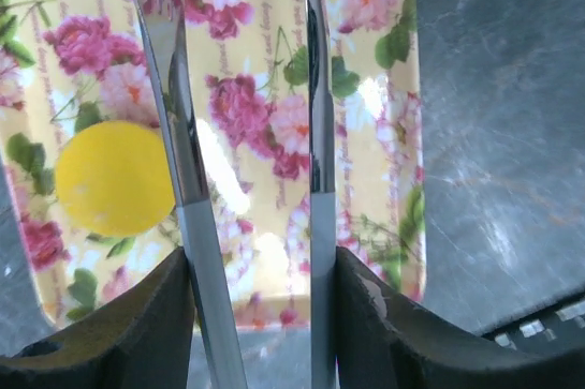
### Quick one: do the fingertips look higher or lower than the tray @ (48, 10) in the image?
lower

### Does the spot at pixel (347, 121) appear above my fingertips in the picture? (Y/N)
Y

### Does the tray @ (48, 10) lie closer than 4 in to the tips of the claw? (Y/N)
N

